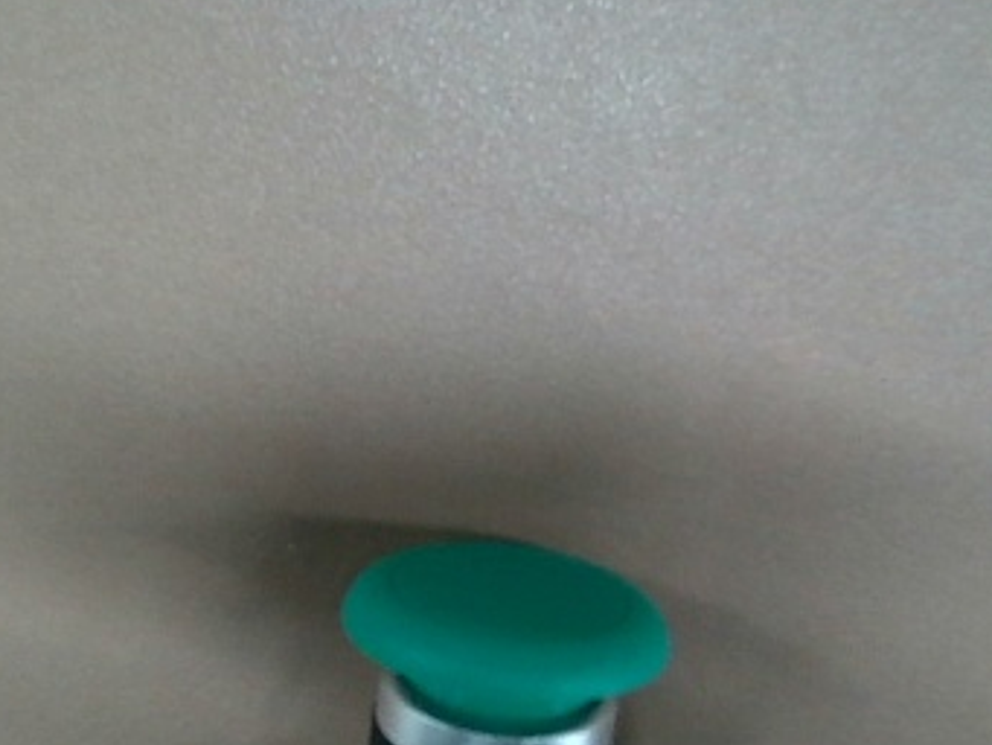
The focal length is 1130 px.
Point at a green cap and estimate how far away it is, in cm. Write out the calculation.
Location: (510, 638)
Edge pixels: (353, 637), (670, 637)
Span in the image = 670 − 353 = 317 px
True span ≈ 3.7 cm
Depth = focal length × true span ÷ span in the image = 1130 × 3.7 ÷ 317 = 13.2 cm
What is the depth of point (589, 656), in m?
0.125
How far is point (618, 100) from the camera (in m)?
0.143
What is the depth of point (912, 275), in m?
0.145
